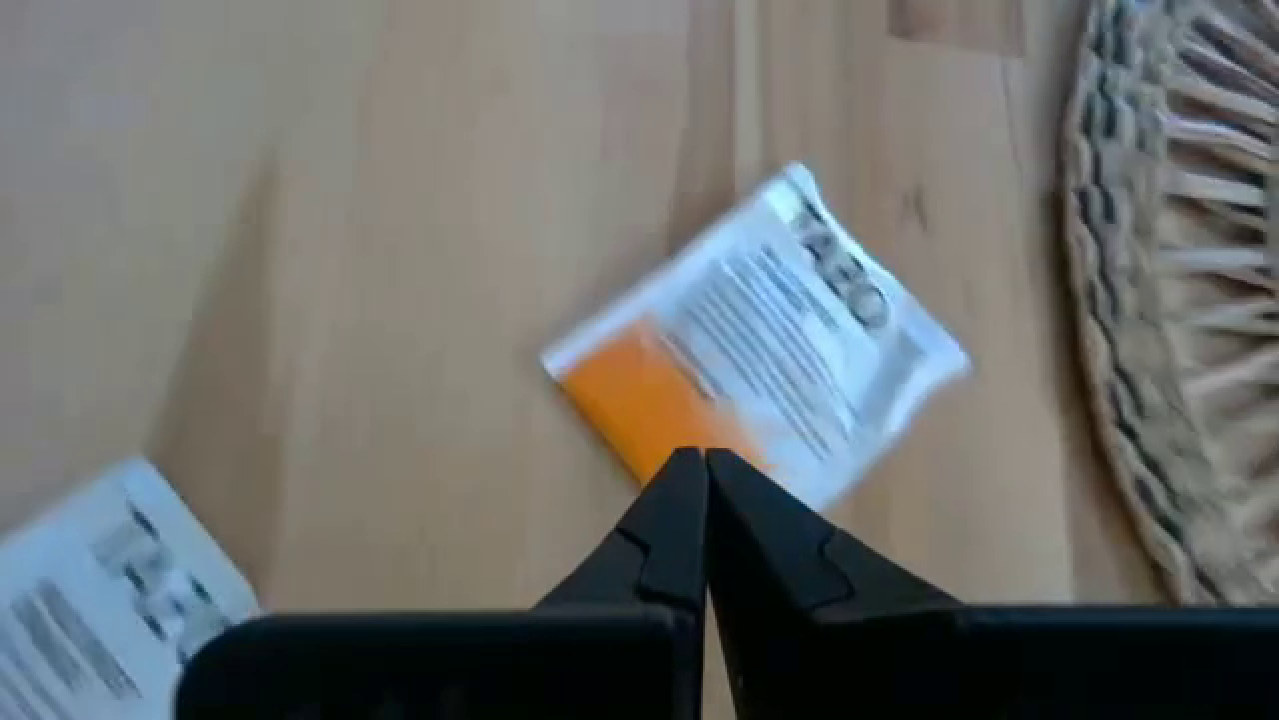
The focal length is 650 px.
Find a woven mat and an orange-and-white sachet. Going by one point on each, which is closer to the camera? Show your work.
Woven mat: at (1180, 301), depth ~ 17.4 cm
Orange-and-white sachet: at (760, 329), depth ~ 15.1 cm
Comparison: 15.1 < 17.4
Closer: orange-and-white sachet
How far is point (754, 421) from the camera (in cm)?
14.7
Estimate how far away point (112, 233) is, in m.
0.127
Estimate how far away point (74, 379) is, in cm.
12.2
